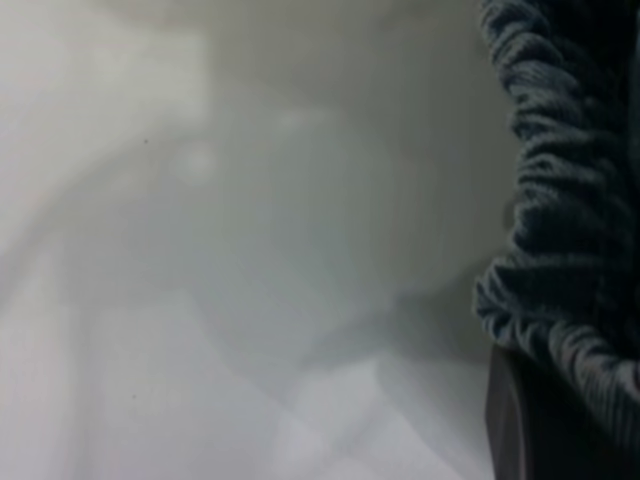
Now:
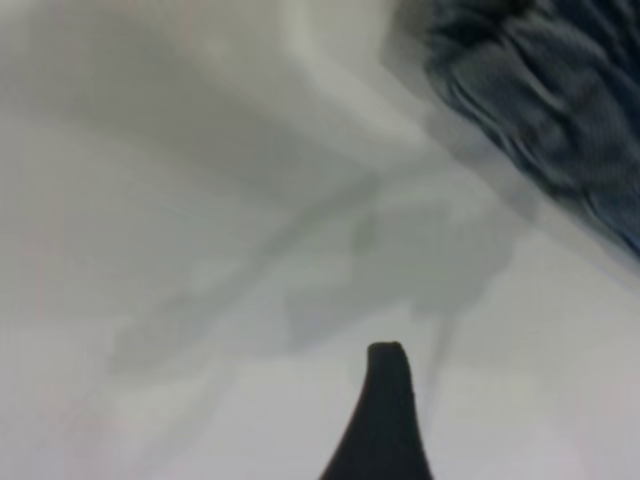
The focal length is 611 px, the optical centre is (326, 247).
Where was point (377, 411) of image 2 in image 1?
on the gripper
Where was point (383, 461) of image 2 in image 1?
on the gripper
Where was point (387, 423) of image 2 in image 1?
on the gripper
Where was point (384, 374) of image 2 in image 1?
on the gripper
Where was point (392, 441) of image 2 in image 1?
on the gripper
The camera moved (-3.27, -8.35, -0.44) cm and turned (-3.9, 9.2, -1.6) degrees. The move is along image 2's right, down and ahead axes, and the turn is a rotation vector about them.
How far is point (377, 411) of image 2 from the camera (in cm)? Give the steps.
Match in image 1: it moves with the camera, so can't triangulate
Depth: about 9.7 cm
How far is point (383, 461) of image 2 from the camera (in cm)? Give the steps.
Match in image 1: it moves with the camera, so can't triangulate
Depth: about 8.4 cm
